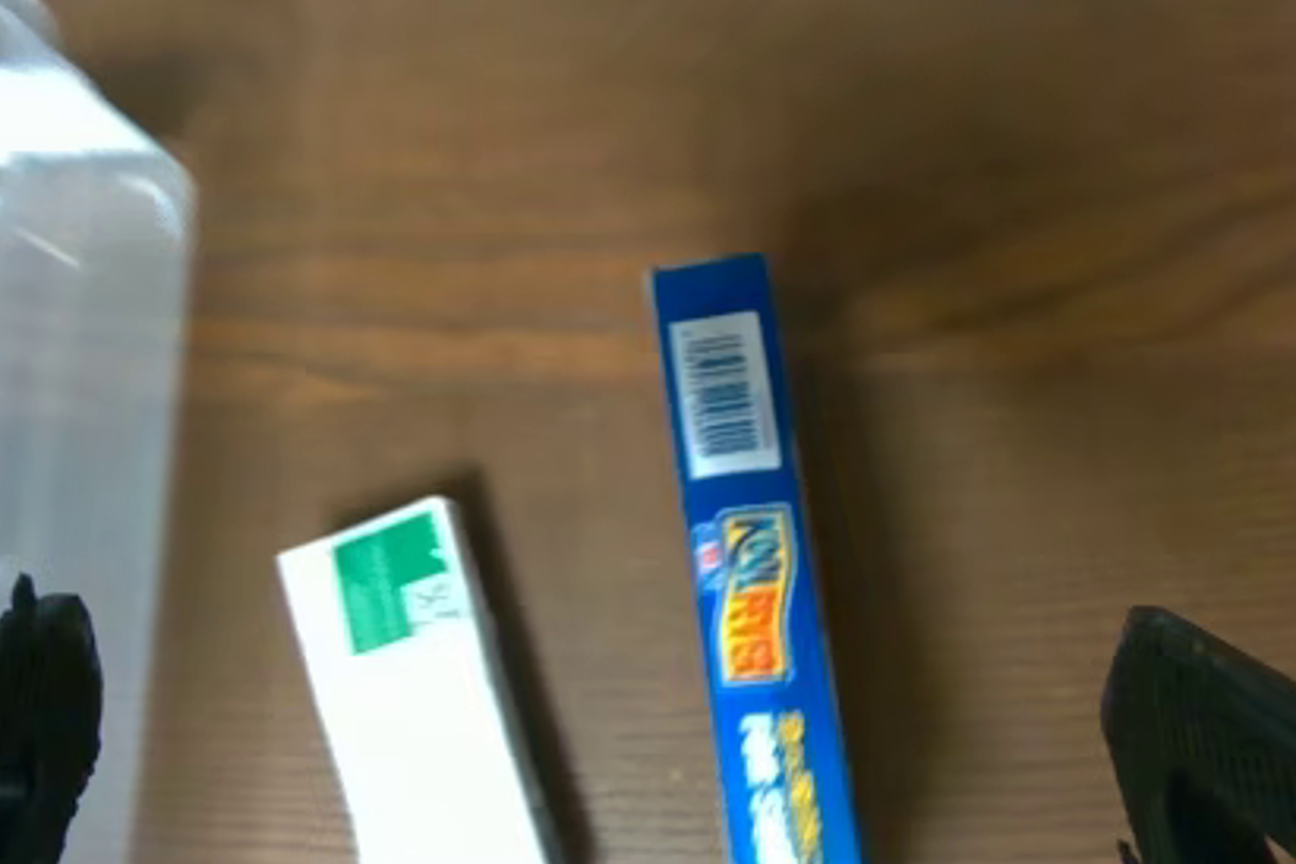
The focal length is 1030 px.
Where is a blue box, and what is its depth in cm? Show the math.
Position in the image: (786, 799)
Edges: (698, 585), (810, 567)
Apparent span = sqrt((810 - 698)**2 + (585 - 567)**2) = 113 px
True span ~ 2.2 cm
Depth = focal length * true span / apparent span = 1030 * 2.2 / 113 = 20.1 cm
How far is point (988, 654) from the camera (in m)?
0.28
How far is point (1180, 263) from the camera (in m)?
0.30
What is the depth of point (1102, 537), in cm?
28.6
